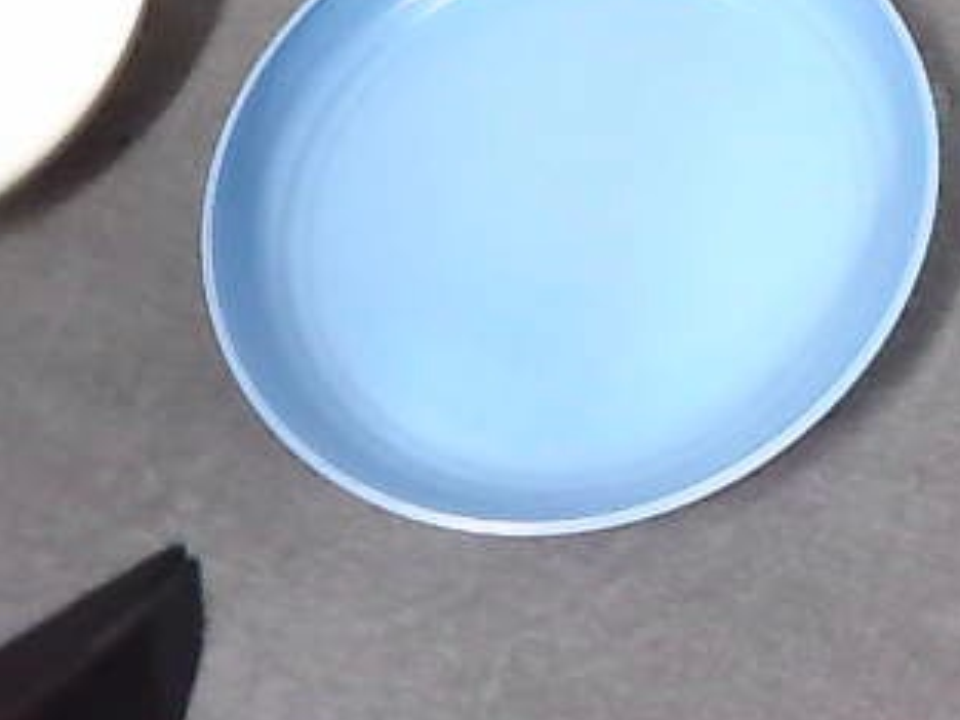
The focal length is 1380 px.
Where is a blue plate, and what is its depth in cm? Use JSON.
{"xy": [573, 183], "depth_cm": 39.1}
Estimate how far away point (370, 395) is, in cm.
37.0
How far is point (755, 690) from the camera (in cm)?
32.7
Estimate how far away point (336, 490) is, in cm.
37.1
